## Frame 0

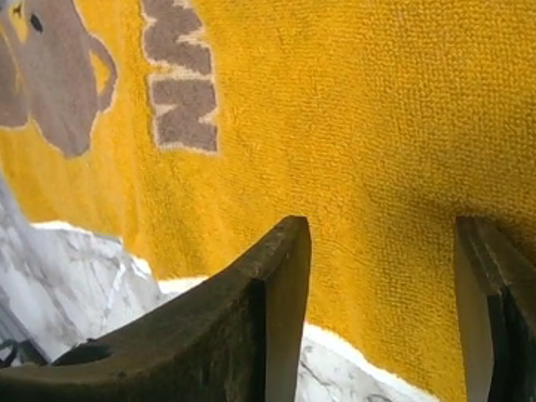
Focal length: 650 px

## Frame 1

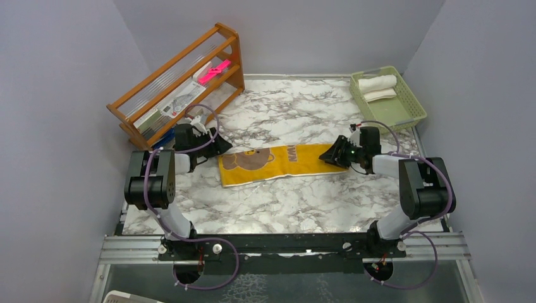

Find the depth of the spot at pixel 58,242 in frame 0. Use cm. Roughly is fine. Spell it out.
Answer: Forty-nine centimetres.
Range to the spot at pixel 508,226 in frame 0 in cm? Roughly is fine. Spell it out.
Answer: Thirteen centimetres.
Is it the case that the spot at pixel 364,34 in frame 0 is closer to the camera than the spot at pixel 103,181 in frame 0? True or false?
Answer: True.
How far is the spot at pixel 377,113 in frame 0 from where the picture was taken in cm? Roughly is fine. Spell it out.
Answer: Fifteen centimetres.
